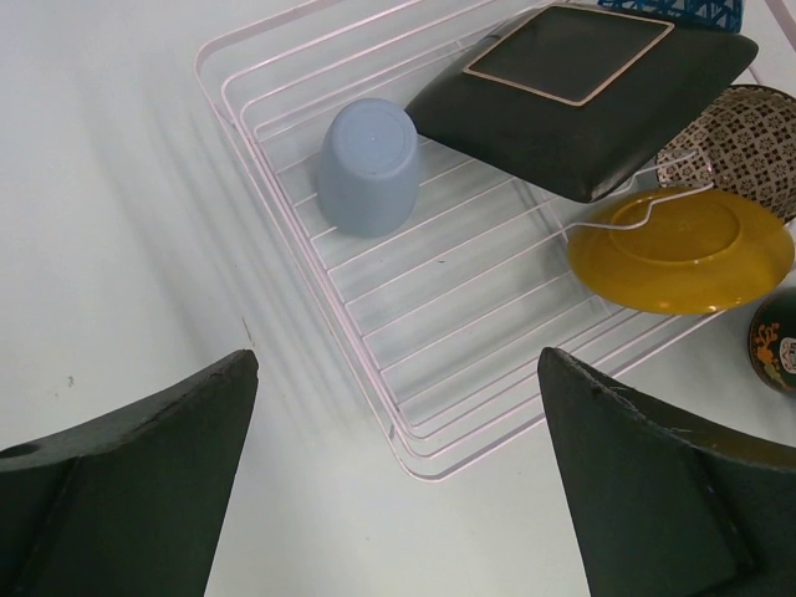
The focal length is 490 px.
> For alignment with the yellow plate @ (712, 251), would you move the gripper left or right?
right
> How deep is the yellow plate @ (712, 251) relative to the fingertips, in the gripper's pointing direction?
approx. 0.158 meters
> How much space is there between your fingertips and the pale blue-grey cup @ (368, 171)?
approx. 0.177 meters
